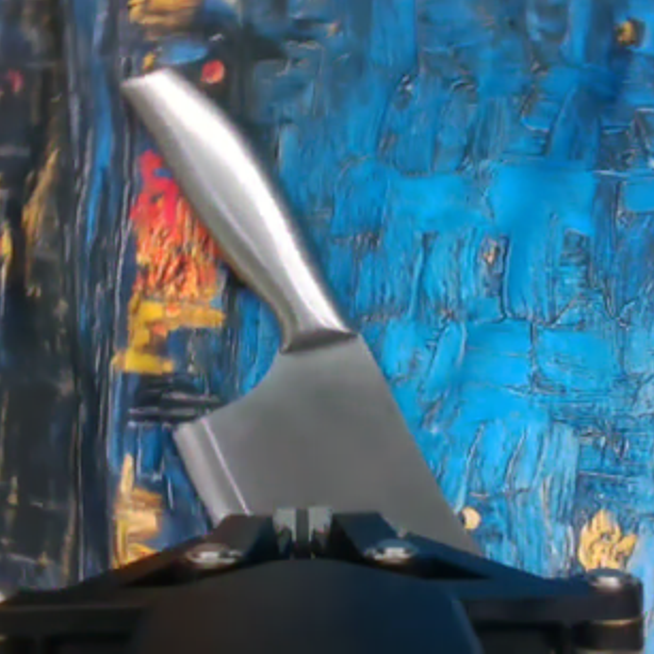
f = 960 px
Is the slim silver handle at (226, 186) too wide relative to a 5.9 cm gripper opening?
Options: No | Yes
No
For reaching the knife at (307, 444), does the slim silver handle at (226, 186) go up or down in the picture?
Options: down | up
down
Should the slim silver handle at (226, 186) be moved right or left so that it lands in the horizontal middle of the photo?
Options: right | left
right
